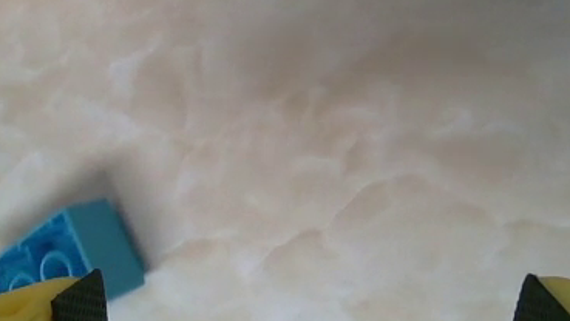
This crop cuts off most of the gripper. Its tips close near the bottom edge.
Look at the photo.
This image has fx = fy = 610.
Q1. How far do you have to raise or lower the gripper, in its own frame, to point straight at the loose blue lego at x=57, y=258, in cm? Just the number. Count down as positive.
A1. 5.9

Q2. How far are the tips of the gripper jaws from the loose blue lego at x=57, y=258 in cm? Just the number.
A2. 12.3

